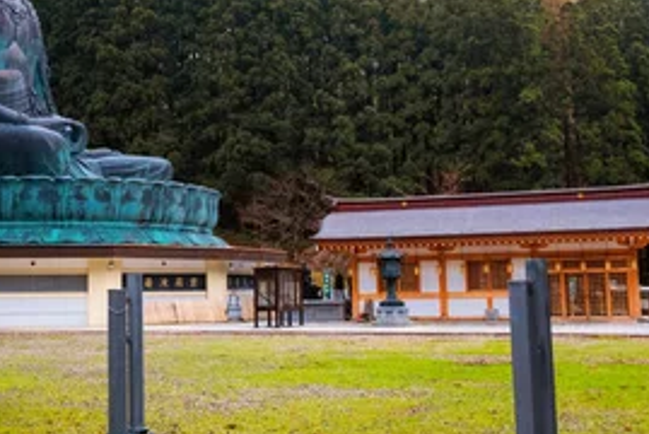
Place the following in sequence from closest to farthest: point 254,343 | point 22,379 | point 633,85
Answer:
point 22,379, point 254,343, point 633,85

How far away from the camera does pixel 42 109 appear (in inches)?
1067

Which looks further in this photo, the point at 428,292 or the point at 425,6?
the point at 425,6

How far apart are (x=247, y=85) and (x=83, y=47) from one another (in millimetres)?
8257

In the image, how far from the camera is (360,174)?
42.5 metres

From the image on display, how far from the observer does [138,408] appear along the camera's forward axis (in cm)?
732

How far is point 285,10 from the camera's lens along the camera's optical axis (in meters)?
43.5

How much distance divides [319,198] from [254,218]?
9.22 feet

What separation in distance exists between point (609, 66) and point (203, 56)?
664 inches

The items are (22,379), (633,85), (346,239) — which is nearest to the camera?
(22,379)

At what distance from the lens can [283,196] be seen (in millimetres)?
41976

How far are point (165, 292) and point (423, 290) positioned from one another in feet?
23.6

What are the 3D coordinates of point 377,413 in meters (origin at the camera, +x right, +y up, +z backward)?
(0.45, -1.69, -9.12)

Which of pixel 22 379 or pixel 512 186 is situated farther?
pixel 512 186

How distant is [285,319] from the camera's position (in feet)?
87.5

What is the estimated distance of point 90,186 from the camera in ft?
79.9

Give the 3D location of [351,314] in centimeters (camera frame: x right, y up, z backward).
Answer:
(74, -281, -3018)

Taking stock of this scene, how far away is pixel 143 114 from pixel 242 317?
1776cm

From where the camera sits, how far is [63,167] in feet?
80.4

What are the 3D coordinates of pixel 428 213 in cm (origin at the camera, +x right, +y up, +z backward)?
(286, 13, -2876)

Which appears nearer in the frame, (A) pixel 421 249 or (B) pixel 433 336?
(B) pixel 433 336

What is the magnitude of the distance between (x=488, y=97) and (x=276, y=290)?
67.5 ft

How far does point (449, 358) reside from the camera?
47.9ft
